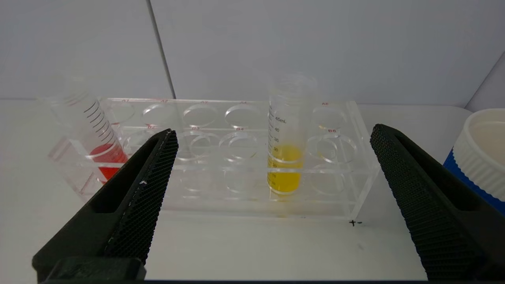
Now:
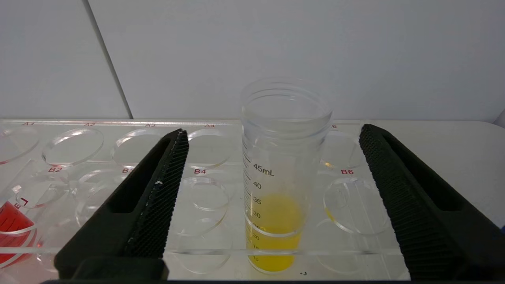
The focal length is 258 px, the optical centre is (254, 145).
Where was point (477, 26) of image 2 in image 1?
[444, 31]
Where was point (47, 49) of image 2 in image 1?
[119, 48]
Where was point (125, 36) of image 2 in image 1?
[177, 38]
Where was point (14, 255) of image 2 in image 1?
hidden
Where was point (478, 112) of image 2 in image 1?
[451, 98]
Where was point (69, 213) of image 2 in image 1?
hidden
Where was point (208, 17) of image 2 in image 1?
[239, 25]
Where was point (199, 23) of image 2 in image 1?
[232, 29]
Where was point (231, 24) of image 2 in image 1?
[256, 30]
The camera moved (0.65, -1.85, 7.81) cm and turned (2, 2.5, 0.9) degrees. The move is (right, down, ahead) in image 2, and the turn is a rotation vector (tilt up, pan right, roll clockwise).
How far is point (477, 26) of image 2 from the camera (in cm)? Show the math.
Same point in image 1: (444, 31)
Lens distortion: small
Corrected for the turn = (444, 31) rotated by (-2, -2.5, -0.9) degrees = (423, 42)
Shift in x = 423 - 477 = -54 px
Pixels from centre = 423 - 254 = 169 px
Depth = (focal length * move right - pixels from centre * move ahead) / shift = (258 * 0.65 - 169 * 7.81) / (-54) = (167.7 - 1319.89) / (-54) = -1152.19 / (-54) = 21.3 cm
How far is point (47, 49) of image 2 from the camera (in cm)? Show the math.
Same point in image 1: (119, 48)
Lens distortion: small
Corrected for the turn = (119, 48) rotated by (-2, -2.5, -0.9) degrees = (105, 58)
Shift in x = 105 - 47 = 58 px
Pixels from centre = 105 - 254 = -149 px
Depth = (focal length * move right - pixels from centre * move ahead) / shift = (258 * 0.65 - (-149) * 7.81) / 58 = (167.7 - (-1163.69)) / 58 = 1331.39 / 58 = 23.0 cm
